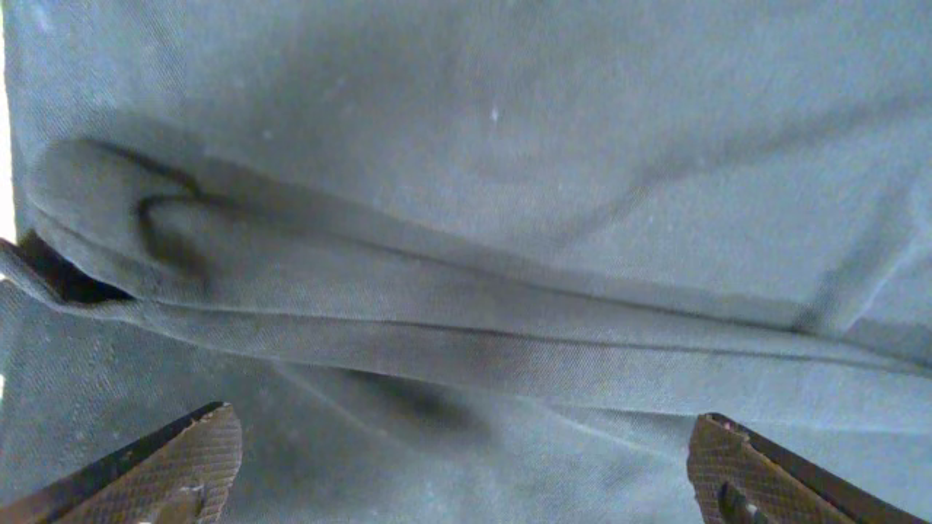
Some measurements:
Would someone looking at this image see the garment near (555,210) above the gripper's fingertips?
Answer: yes
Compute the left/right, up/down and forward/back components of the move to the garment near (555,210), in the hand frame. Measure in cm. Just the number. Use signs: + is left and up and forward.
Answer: (-3.5, +1.0, +10.3)
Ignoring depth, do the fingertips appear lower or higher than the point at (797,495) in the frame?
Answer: higher
